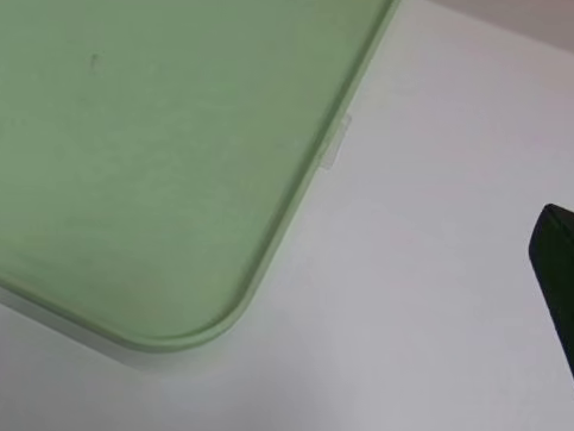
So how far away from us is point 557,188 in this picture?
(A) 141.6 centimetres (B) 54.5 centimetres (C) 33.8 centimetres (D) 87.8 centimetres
C
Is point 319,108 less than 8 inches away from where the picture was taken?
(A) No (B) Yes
A
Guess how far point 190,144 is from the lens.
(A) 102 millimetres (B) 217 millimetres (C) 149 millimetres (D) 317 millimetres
D
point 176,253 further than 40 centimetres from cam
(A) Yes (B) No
B
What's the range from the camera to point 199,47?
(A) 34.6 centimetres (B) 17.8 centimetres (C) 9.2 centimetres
A
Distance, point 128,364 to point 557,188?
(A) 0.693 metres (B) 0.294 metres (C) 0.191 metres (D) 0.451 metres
C
